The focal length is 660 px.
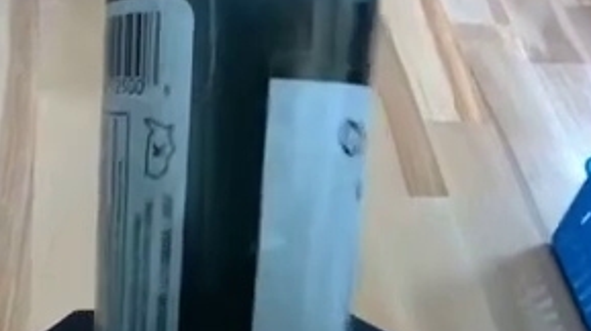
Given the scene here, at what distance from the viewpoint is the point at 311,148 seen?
0.079m

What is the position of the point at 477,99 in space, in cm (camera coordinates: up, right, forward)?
(3.8, 10.4, 43.4)

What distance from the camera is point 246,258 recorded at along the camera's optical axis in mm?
77

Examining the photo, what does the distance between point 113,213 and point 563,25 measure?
470mm

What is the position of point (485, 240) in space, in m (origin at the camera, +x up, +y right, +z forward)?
(-0.040, 0.095, 0.370)

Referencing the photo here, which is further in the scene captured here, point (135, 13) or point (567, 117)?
point (567, 117)

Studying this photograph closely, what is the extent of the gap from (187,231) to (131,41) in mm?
23

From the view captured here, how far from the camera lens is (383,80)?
0.424 meters

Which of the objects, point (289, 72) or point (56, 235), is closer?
point (289, 72)

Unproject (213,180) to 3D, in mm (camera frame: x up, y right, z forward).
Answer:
(-2, -9, 76)

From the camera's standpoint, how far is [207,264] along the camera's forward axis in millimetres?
76

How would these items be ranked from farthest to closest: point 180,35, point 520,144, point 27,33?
point 520,144 > point 27,33 > point 180,35

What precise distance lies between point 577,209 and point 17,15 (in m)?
0.317

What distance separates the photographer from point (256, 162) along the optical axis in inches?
3.00

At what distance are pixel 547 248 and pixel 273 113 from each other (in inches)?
13.07

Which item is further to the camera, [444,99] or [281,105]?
[444,99]

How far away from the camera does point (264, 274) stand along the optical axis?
0.077m

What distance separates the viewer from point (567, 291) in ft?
1.194

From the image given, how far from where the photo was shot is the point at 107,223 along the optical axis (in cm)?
8.1

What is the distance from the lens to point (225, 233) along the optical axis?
0.076 meters

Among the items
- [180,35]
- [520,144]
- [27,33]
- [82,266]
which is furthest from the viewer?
[520,144]

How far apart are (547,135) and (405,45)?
0.321 ft
